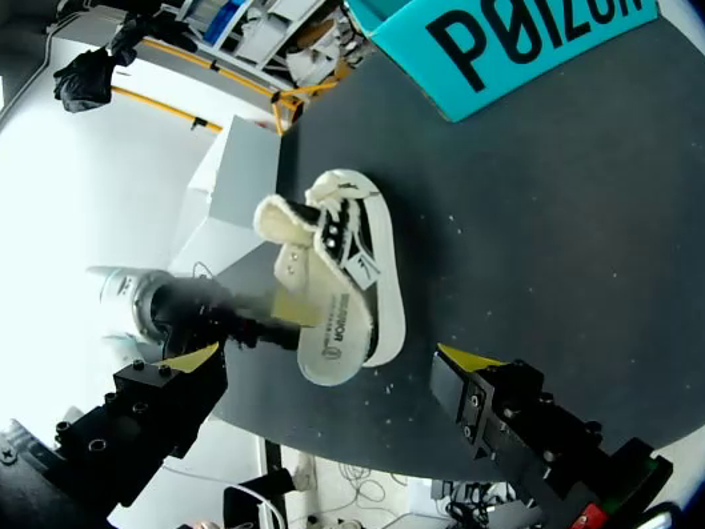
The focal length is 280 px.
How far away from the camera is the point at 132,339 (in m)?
0.276

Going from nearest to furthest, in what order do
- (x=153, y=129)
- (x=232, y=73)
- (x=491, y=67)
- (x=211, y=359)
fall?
(x=211, y=359)
(x=491, y=67)
(x=153, y=129)
(x=232, y=73)

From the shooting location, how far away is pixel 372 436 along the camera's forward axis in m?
0.282

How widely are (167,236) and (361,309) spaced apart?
158.9 cm

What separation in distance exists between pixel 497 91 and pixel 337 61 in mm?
2133

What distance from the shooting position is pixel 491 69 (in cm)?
21.6

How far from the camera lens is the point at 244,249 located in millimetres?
605

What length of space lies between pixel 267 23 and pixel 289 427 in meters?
2.302

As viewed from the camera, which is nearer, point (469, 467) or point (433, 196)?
point (469, 467)

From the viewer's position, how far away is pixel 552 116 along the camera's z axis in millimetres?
203

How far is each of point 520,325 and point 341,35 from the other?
1.972 m

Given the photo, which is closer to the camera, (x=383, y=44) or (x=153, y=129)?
(x=383, y=44)

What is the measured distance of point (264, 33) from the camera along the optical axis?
1.489 m

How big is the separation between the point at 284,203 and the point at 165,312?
0.570ft

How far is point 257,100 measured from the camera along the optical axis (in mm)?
1970

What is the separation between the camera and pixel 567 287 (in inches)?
7.20

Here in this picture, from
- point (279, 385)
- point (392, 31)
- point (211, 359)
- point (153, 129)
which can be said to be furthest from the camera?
point (153, 129)

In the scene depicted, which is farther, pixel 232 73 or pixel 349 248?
pixel 232 73

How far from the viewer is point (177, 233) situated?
741mm

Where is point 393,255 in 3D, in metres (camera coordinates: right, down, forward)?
(0.047, -0.011, 0.321)

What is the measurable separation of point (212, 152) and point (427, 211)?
61.9 centimetres

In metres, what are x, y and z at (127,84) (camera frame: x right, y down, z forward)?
(-1.663, -1.345, 1.265)

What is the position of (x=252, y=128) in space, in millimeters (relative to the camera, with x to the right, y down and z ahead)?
(-235, -325, 587)
